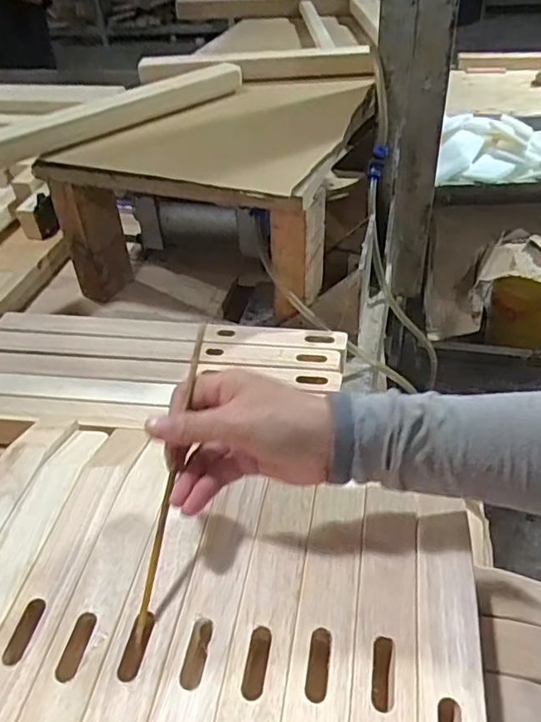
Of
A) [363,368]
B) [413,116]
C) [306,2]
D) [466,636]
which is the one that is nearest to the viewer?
[466,636]

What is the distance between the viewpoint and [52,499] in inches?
16.05

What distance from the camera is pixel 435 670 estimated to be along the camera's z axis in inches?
12.25

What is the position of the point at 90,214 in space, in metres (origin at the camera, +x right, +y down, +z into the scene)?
(-0.238, -0.194, 0.765)

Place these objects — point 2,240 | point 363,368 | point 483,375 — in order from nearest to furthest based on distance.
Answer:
point 363,368, point 2,240, point 483,375

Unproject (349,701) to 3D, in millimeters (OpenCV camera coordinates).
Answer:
(41, 178, 301)

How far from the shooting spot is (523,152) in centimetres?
100.8

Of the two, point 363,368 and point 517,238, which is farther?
point 517,238

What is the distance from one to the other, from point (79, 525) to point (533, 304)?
1525 millimetres

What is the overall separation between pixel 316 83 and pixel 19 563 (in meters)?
0.790

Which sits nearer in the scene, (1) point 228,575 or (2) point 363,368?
(1) point 228,575

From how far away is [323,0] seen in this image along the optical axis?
1.294 m

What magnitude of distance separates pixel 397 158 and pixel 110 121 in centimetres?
46.9

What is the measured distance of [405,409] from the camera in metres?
0.331

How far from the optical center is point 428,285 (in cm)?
100.9

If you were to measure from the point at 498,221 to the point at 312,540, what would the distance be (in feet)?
2.689

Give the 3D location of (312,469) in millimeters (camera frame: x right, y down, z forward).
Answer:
(25, 64, 342)

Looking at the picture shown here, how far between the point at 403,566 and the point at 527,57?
1582mm

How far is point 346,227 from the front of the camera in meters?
0.887

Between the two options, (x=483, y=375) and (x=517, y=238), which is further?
(x=483, y=375)

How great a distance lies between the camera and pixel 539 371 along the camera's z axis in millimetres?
1733

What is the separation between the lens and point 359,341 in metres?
0.746

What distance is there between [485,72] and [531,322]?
2.289 ft
